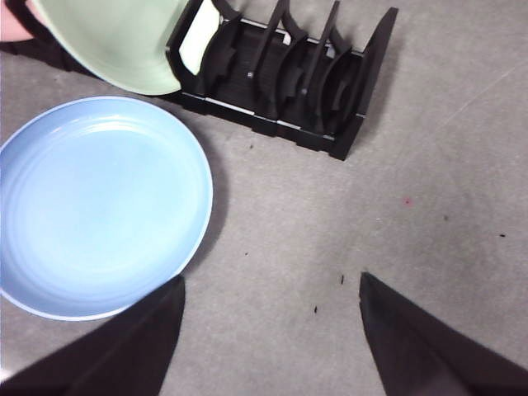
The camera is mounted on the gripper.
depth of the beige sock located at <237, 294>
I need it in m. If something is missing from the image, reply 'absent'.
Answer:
absent
